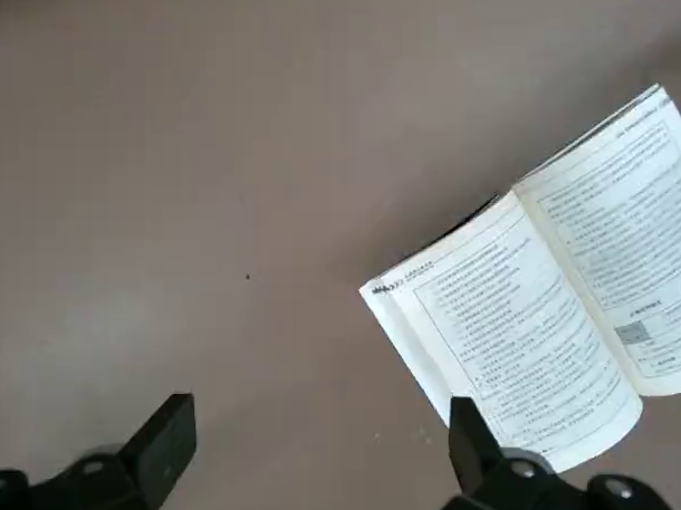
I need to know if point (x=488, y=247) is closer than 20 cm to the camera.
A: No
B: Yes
A
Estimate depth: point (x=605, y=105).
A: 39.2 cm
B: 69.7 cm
A
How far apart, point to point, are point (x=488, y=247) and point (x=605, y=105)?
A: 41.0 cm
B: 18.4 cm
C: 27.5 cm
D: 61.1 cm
B
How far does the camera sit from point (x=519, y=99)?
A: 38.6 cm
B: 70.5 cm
A
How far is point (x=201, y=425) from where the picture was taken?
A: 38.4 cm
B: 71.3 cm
A
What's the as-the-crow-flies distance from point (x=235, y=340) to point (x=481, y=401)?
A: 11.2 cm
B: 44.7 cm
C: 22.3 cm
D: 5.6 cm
C
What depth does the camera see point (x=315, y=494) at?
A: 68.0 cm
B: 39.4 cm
B
